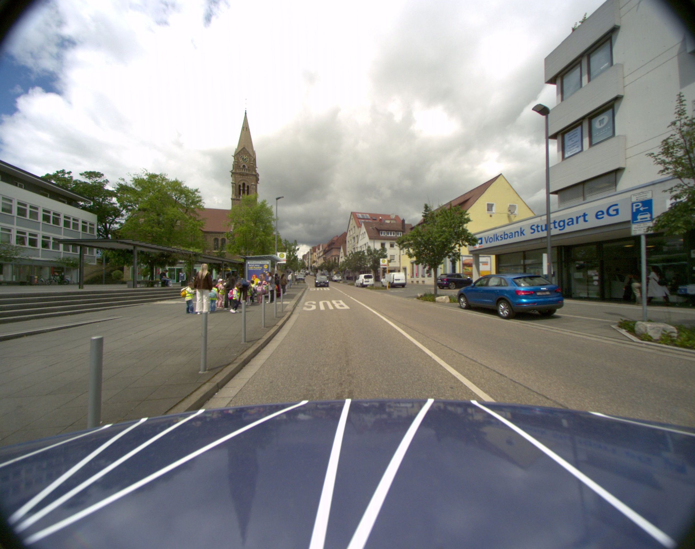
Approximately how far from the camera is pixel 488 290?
9553 millimetres

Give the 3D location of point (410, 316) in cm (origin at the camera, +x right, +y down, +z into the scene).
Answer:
(254, 163, 1002)

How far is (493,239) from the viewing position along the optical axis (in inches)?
638

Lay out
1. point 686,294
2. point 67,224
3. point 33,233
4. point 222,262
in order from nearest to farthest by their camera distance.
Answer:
point 686,294
point 222,262
point 33,233
point 67,224

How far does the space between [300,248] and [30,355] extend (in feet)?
72.4

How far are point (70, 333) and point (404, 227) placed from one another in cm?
5183

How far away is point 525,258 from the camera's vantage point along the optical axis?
16.5m

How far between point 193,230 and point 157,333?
43.6 m

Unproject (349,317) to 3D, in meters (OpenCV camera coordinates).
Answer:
(0.01, 1.63, 9.89)

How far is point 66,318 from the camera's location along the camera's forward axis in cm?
792

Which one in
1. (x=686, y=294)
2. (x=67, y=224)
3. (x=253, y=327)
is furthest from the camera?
(x=67, y=224)

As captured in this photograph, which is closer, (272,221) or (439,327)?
(439,327)

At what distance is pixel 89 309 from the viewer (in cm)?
893

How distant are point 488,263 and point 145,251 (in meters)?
31.5

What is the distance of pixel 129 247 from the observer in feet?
43.9

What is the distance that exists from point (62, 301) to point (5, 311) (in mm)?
1712

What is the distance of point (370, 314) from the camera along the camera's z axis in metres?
10.6

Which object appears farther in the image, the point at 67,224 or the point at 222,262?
the point at 67,224

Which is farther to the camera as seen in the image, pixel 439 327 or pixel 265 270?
pixel 265 270

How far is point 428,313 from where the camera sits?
11.1 metres

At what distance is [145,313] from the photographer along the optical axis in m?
9.42

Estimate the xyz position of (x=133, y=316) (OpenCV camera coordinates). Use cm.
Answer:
(-767, 141, 871)

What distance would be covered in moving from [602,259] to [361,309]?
12.8m
